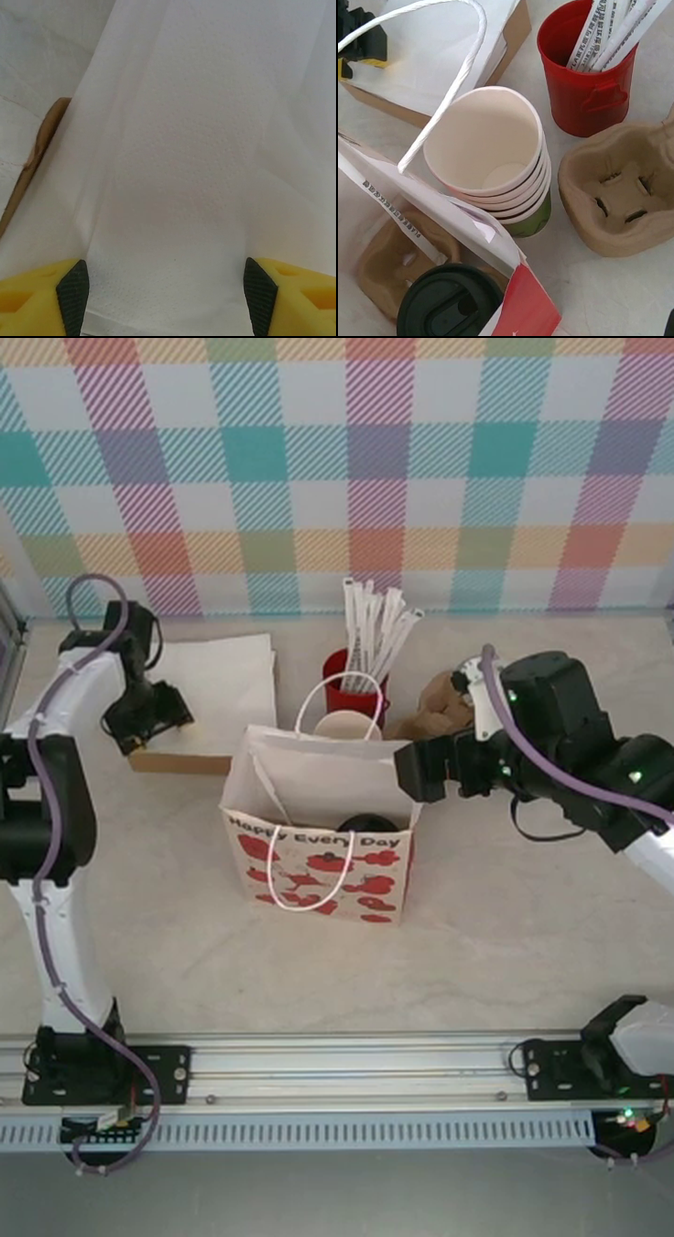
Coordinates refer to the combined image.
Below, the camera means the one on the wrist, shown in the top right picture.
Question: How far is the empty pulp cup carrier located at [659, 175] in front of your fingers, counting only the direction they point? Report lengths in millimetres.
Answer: 226mm.

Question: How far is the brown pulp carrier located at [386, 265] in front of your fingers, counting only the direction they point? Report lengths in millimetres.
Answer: 264mm.

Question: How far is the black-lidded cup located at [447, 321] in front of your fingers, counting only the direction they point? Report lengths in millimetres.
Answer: 125mm.

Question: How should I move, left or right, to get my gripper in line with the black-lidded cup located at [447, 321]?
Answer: Left.

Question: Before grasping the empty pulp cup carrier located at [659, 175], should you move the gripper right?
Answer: Yep.

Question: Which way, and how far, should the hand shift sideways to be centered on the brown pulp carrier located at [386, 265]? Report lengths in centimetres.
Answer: Left by 11.0cm.

